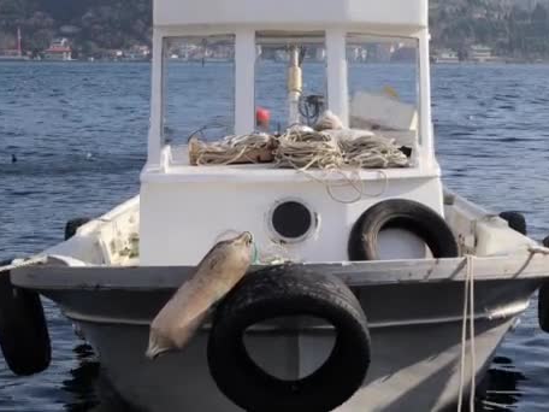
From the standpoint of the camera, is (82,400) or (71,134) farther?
(71,134)

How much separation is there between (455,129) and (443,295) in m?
37.9

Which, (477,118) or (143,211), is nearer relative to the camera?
(143,211)

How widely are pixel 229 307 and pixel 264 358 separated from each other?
74cm

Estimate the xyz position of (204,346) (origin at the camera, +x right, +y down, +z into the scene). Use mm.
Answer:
(-483, 963, 9511)

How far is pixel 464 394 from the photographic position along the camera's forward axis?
10592 millimetres

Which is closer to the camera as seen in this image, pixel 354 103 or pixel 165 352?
pixel 165 352

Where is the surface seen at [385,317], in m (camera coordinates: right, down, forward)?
(0.76, 0.76, 9.40)

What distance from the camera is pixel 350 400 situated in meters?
9.71

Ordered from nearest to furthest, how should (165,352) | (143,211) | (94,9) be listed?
(165,352) < (143,211) < (94,9)

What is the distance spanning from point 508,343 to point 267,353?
5181 mm

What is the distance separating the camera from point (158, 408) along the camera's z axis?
10.1 m

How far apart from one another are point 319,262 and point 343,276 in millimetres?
1133

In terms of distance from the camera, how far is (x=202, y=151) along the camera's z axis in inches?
426

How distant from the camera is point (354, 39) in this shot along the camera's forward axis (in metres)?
11.5

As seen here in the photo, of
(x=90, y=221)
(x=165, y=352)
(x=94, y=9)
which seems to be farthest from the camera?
(x=94, y=9)

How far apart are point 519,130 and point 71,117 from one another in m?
18.1

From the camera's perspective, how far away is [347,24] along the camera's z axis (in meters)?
11.2

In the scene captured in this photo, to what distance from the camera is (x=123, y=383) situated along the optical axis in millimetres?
10289

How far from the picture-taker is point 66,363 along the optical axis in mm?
13272

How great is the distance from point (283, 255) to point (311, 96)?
237 centimetres

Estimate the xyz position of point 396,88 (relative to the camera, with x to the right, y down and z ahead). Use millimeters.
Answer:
(1044, -1003, 11829)

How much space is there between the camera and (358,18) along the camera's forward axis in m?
11.1
